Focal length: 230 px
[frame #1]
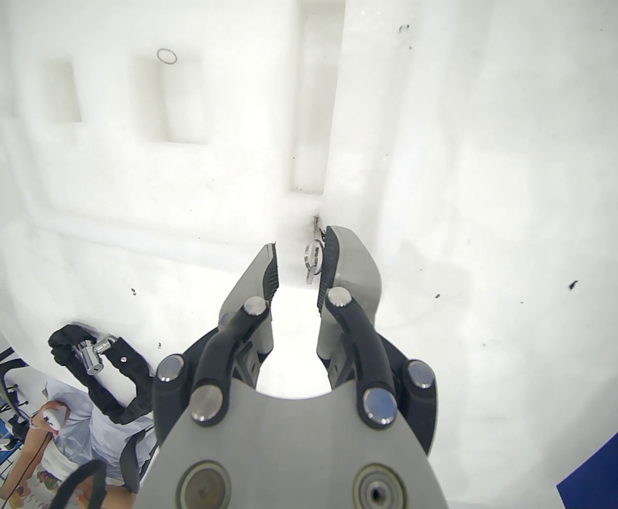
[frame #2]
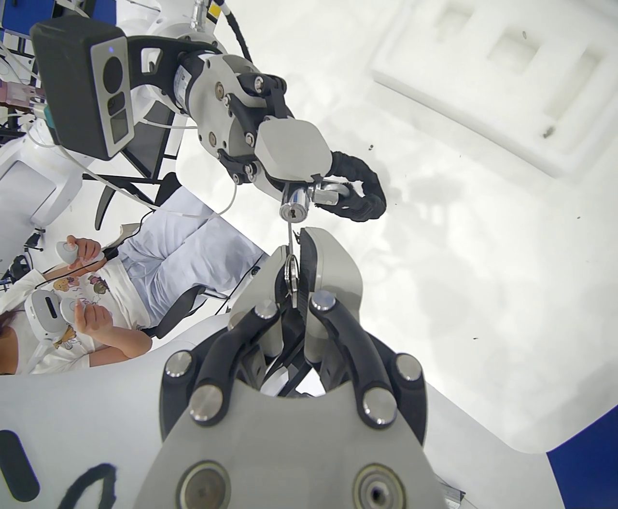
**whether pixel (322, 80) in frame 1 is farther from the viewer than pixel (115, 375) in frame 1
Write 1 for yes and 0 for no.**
0

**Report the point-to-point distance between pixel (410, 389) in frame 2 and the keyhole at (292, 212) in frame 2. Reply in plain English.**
Looks like 0.115 meters.

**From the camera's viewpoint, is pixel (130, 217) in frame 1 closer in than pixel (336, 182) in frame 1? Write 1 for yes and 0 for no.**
0

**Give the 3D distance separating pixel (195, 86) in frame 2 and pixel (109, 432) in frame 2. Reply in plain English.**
Around 0.369 meters, point to point.

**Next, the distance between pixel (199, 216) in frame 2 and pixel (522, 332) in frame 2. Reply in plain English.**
About 0.816 meters apart.

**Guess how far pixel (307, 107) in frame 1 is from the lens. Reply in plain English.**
Maybe 0.127 meters.

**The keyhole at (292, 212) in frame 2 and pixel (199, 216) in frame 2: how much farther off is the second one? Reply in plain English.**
0.587 meters, approximately.

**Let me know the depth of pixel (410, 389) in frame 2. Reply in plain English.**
I'd say 0.064 meters.

